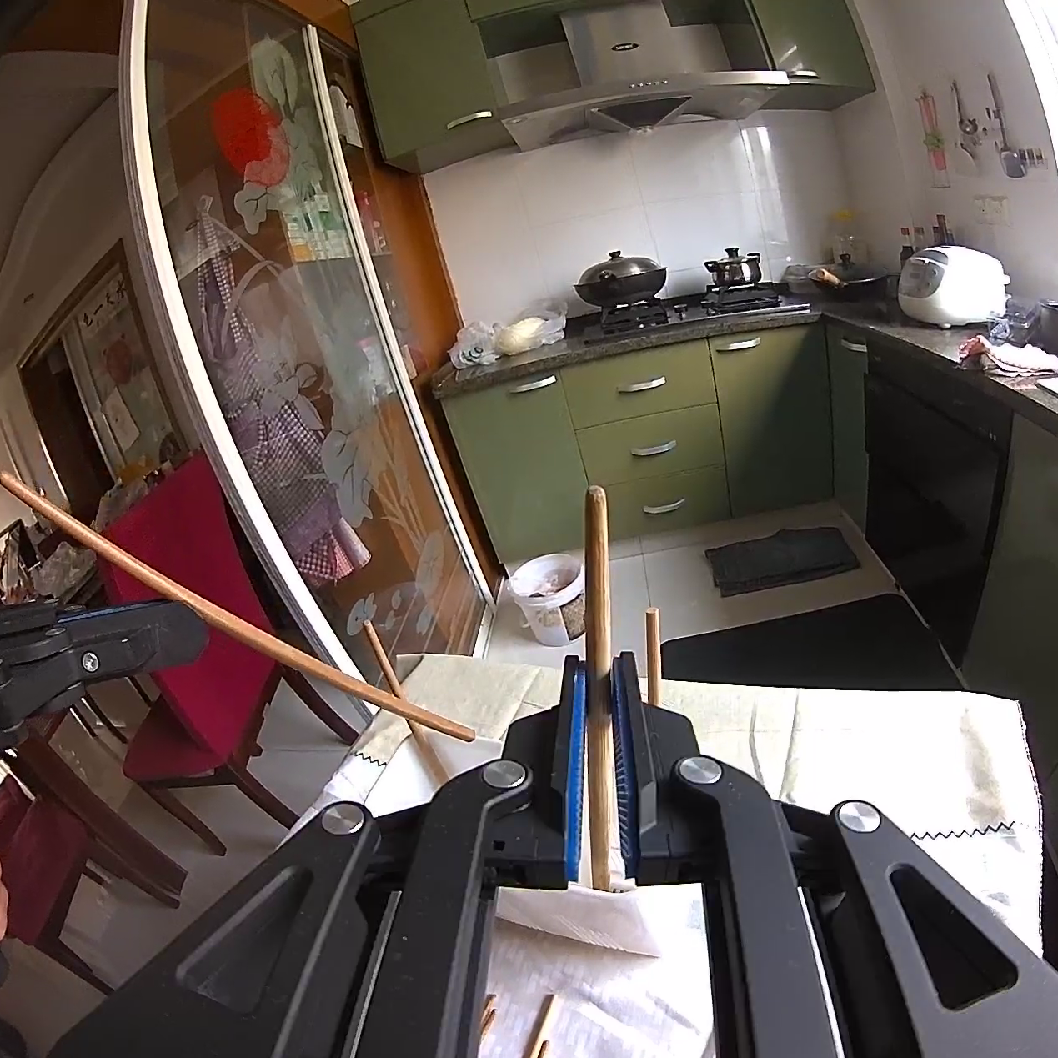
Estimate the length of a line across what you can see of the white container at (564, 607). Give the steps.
Actual span ≈ 29.5 cm
Edge pixels: (546, 555), (546, 644)
Span in pixels = 644 − 555 = 89 px
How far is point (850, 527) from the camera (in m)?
1.699
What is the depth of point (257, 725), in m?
1.009
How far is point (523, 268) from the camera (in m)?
1.816
